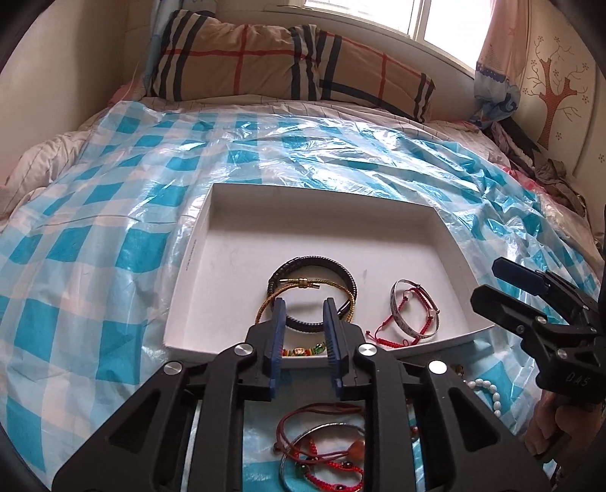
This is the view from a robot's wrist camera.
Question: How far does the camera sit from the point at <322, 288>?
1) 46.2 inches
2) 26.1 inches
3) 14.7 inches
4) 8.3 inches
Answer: 4

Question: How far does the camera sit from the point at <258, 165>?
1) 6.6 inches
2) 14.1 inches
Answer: 2

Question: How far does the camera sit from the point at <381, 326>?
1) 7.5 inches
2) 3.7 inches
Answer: 1

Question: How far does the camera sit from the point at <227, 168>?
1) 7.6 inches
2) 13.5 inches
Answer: 2

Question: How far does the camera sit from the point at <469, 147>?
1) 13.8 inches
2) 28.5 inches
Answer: 2

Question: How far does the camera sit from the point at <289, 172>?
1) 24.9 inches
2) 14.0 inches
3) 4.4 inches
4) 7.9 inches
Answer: 2

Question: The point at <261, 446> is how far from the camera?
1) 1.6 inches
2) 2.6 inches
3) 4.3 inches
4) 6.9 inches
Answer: 3

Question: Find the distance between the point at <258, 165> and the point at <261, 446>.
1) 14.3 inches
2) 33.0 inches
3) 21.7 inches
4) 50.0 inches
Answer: 1

